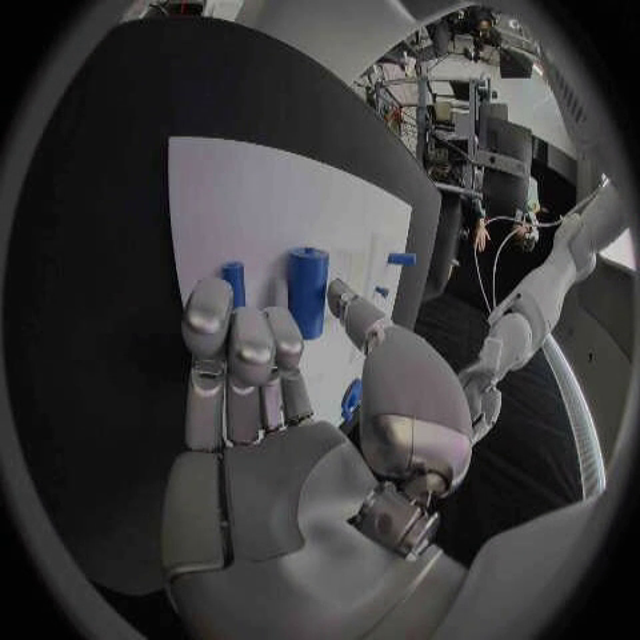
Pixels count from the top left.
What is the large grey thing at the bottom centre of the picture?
a robot hand
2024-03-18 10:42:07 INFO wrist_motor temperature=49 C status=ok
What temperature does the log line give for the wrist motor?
49 C
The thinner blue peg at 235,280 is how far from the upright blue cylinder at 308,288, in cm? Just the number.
5.4
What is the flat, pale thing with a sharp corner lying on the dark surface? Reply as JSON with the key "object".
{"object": "white sheet or board"}
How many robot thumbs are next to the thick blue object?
There is one robot thumb next to it.
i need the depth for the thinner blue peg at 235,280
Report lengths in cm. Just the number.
9.9
